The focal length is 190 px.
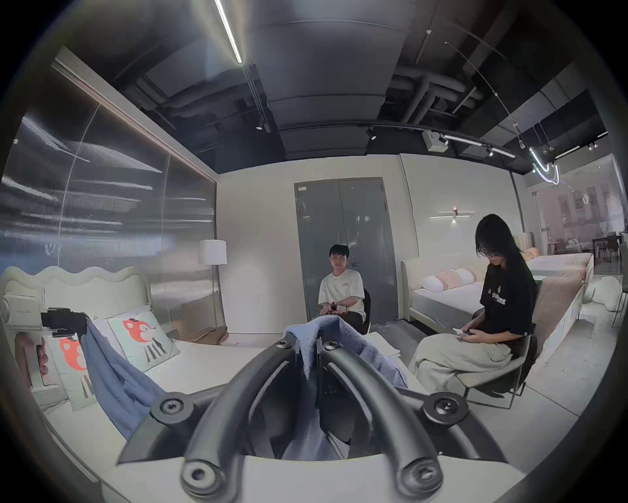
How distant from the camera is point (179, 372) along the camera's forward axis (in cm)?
73.5

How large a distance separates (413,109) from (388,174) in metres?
1.296

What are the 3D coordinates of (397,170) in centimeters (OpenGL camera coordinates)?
(142.1, 139.8, -276.1)

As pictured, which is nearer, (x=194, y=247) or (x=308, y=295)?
(x=194, y=247)

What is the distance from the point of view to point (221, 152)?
9.600 feet

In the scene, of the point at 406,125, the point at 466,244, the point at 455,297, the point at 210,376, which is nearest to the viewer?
the point at 210,376

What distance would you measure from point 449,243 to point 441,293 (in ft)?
3.992

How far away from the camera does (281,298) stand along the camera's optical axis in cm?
271.9

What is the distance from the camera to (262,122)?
5.224 feet

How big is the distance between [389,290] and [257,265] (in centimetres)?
206.2

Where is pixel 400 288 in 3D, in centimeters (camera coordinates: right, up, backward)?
(135.3, -57.0, -267.4)

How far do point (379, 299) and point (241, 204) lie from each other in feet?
8.730

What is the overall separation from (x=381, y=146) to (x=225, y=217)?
2.962 metres

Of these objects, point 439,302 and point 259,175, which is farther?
point 259,175

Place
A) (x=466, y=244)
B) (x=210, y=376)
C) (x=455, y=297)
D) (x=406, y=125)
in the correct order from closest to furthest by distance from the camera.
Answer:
(x=210, y=376)
(x=455, y=297)
(x=406, y=125)
(x=466, y=244)

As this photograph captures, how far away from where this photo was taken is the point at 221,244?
2089 millimetres

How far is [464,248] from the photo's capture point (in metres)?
2.617

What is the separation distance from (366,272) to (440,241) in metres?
1.415

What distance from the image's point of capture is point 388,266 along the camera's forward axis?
2714 mm

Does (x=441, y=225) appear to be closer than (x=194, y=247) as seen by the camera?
No

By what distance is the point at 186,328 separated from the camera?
175.2 cm

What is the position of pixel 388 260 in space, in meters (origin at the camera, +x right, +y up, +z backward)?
(1.141, -0.123, -2.718)

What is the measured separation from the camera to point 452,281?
2068 mm
